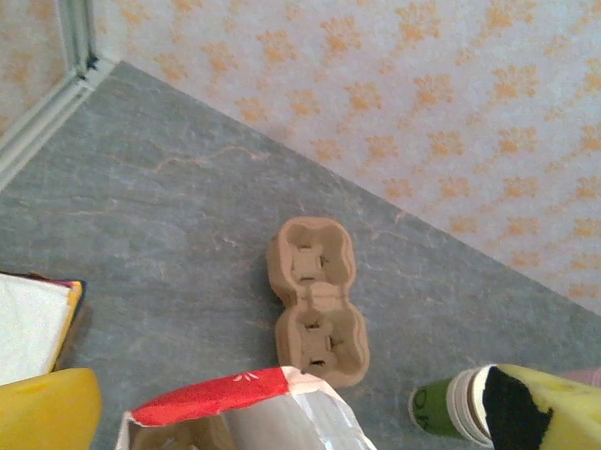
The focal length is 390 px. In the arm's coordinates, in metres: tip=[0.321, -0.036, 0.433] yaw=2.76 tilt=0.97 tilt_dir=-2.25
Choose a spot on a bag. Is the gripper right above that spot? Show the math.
Bag: at (239, 401)
Spot straight below the gripper: (178, 415)
Error right in the picture ≈ 0.038 m
Error up in the picture ≈ 0.009 m
Picture right, in the arm's axes = (cos(yaw), sin(yaw)) = (cos(2.76), sin(2.76)) = (-0.928, 0.372)
Picture up, in the arm's axes = (-sin(yaw), cos(yaw)) = (-0.372, -0.928)
Move = error right * picture right + error up * picture up = 0.038 * (-0.928, 0.372) + 0.009 * (-0.372, -0.928) = (-0.039, 0.006) m
Goal = tip + move = (0.321, -0.036) + (-0.039, 0.006) = (0.282, -0.030) m
Distance to move = sqrt((-0.039)^2 + 0.006^2) = 0.039 m
Lined up (within 0.02 m)? 0.039 >= 0.02, so no
